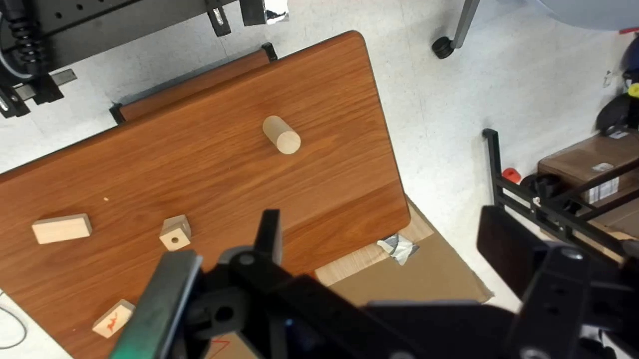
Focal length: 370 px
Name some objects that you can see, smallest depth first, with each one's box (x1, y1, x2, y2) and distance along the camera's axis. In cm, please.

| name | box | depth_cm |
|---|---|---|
| black metal frame | [0, 0, 267, 118] | 41.7 |
| wooden cylinder | [263, 116, 301, 155] | 45.7 |
| rectangular wooden block | [32, 213, 92, 244] | 47.8 |
| wooden cube with hole | [159, 214, 191, 251] | 48.8 |
| wooden block with red mark | [92, 299, 135, 338] | 55.4 |
| brown cardboard box | [206, 199, 492, 359] | 60.6 |
| black metal frame | [482, 129, 639, 263] | 142.1 |
| brown cardboard box | [538, 130, 639, 203] | 161.9 |
| red plastic object | [502, 168, 522, 184] | 165.2 |

